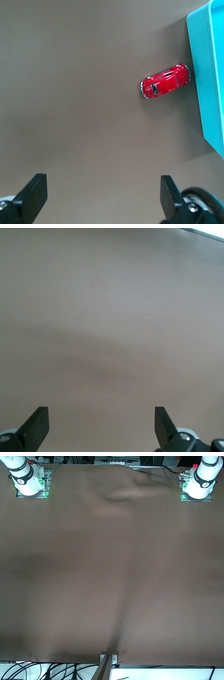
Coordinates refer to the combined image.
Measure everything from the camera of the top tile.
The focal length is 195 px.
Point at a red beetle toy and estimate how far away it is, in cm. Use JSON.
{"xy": [166, 80], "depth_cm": 39.9}
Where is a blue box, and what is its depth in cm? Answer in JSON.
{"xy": [201, 92], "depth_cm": 41.7}
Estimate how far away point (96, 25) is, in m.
0.375
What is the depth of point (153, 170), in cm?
48.5
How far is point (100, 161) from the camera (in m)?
0.458
